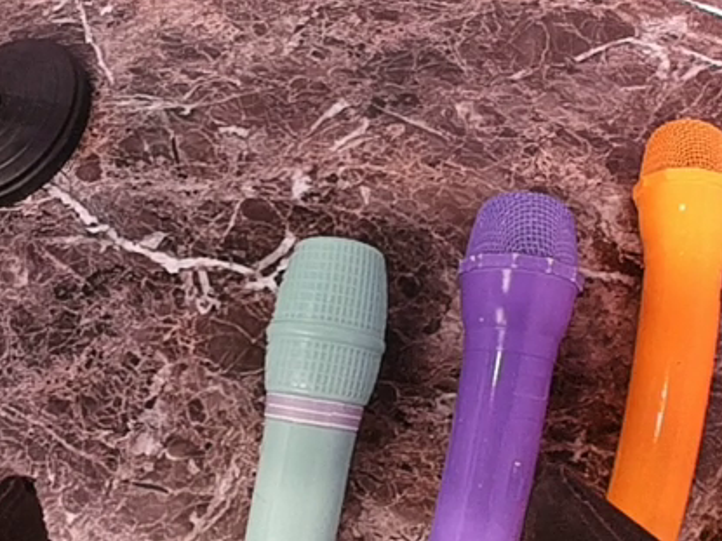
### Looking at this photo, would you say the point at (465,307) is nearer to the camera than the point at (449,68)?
yes

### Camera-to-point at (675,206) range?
around 0.22m

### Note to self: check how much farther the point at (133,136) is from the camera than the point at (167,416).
around 0.05m

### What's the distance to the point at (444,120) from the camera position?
around 0.28m

